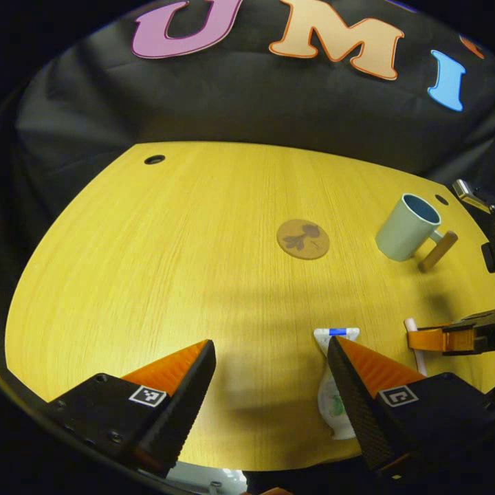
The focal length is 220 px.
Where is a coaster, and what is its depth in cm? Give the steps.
Location: (302, 238)
Edge pixels: (277, 232), (329, 245)
Size in the image = √((329 − 277)² + (245 − 232)²) = 54 px
True size ≈ 7.8 cm
Distance = focal length × true size / size in the image = 220 × 7.8 / 54 = 31.8 cm
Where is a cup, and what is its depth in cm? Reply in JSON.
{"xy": [409, 227], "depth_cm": 26.4}
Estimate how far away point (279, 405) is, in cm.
16.9
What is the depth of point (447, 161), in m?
0.484
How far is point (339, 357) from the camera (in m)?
0.114
